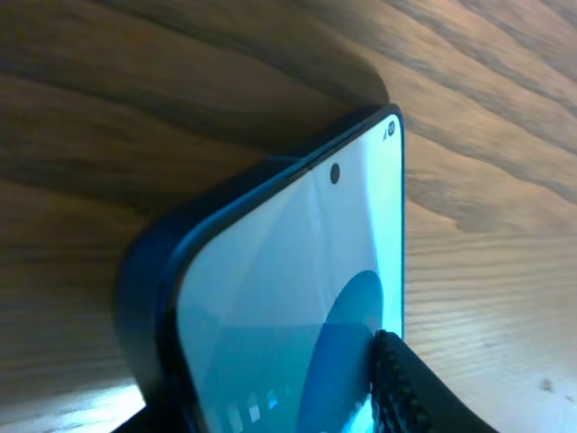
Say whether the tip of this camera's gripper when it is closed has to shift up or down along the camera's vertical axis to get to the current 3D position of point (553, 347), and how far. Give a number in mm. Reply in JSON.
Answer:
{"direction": "down", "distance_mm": 32}

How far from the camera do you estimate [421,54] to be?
0.310 ft

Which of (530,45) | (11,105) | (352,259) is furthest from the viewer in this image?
(530,45)

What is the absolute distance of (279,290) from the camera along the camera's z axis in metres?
0.067

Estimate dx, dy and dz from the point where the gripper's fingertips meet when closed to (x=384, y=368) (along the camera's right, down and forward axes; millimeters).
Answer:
(18, 0, -10)

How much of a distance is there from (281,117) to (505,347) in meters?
0.147

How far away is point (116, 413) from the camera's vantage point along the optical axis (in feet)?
0.291

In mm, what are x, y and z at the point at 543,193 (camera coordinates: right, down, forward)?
(94, -9, 139)

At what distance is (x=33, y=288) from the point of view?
7.3 centimetres

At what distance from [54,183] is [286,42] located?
0.051 m

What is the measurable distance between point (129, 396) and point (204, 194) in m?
0.049

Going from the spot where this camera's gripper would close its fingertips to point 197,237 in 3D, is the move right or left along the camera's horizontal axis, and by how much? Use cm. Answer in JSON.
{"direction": "left", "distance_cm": 1.6}

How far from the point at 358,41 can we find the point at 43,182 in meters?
0.069

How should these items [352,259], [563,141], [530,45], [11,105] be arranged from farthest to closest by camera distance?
[563,141] > [530,45] > [352,259] > [11,105]

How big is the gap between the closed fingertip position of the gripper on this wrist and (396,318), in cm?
2.6

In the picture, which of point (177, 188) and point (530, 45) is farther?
point (530, 45)

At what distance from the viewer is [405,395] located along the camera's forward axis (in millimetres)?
74

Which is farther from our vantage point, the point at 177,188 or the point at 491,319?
the point at 491,319

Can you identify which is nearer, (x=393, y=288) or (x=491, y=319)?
(x=393, y=288)

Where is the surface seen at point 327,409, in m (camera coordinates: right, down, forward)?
(0.008, 0.039, 0.079)

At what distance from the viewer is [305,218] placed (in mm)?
71

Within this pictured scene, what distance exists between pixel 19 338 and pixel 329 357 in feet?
0.194

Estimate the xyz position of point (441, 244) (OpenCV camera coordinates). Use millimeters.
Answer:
(49, 9, 122)

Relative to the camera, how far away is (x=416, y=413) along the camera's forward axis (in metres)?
0.068

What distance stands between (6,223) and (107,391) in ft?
0.139

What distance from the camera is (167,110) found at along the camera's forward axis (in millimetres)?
73

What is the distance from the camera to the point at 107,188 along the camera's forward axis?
7.3cm
